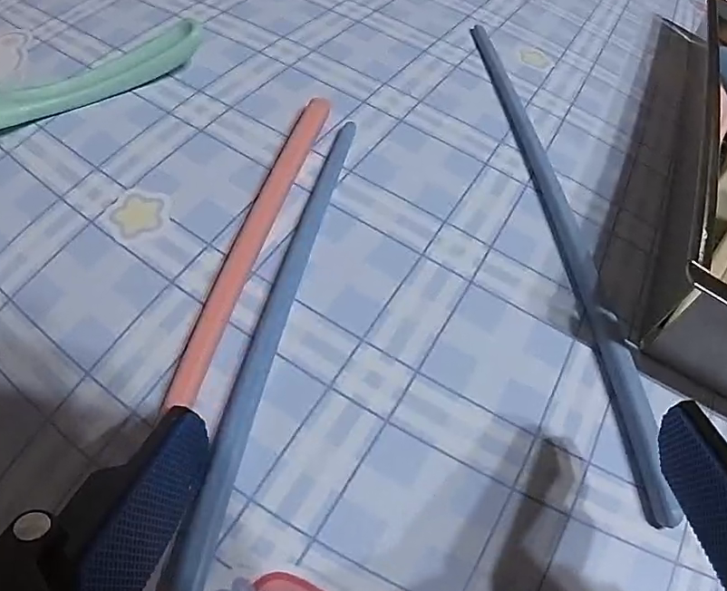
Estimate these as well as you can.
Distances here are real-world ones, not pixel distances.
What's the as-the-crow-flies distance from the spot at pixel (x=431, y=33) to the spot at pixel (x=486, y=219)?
4.5 in

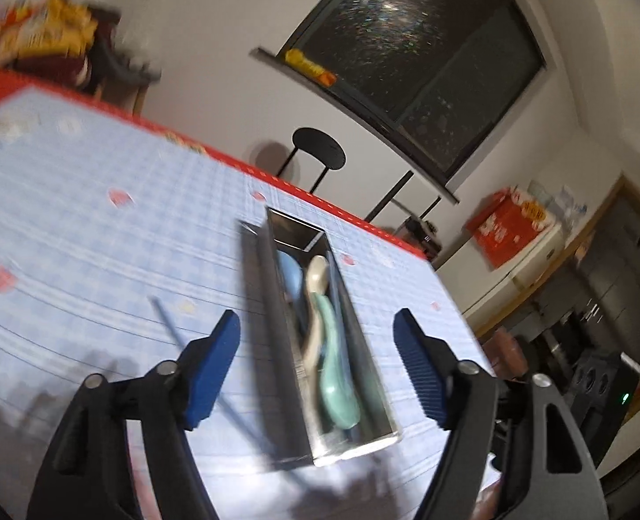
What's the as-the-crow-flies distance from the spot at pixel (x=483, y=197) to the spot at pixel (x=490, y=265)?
20.8 in

